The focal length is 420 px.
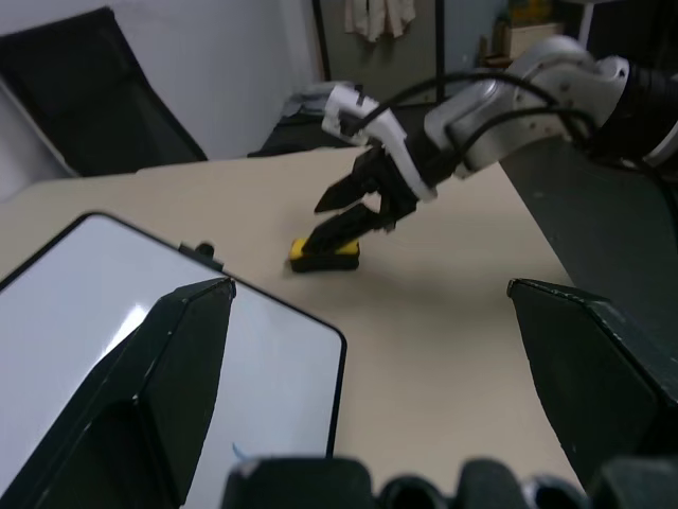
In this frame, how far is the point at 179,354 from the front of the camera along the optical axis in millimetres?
69

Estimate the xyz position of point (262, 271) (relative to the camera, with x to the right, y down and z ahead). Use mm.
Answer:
(-73, 15, 398)

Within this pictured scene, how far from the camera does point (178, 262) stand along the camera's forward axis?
0.263m

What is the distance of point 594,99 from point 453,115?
0.094 metres

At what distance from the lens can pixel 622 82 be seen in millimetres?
276

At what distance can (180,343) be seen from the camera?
70mm

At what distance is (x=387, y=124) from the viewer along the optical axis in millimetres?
328

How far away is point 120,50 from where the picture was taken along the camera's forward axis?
32.88 inches

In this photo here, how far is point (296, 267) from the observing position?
0.398m

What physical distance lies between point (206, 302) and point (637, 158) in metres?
0.338

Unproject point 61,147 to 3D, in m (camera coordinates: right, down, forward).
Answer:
(-0.488, -0.192, 0.728)

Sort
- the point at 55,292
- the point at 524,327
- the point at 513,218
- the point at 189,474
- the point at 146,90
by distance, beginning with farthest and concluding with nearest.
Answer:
the point at 146,90
the point at 513,218
the point at 55,292
the point at 524,327
the point at 189,474

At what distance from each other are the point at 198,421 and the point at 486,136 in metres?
0.290

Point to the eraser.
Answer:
(325,256)

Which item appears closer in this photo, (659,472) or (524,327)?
(659,472)

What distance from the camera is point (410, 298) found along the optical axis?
1.123 ft
